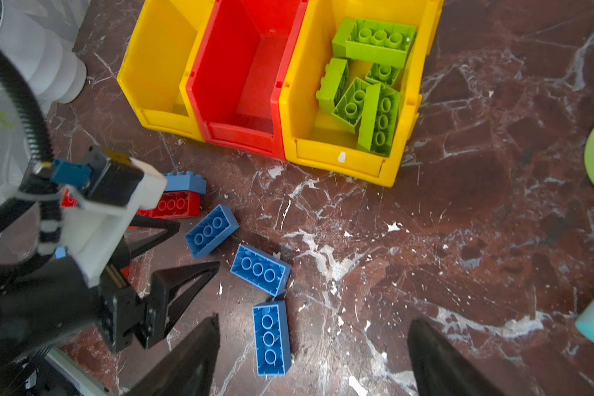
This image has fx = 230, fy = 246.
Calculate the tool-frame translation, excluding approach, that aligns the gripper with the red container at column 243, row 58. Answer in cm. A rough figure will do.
left 9 cm and up 11 cm
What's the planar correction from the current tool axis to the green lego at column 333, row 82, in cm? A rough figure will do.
right 3 cm and up 8 cm
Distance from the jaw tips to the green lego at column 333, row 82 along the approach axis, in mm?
219 mm
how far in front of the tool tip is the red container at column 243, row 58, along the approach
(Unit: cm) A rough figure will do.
30 cm
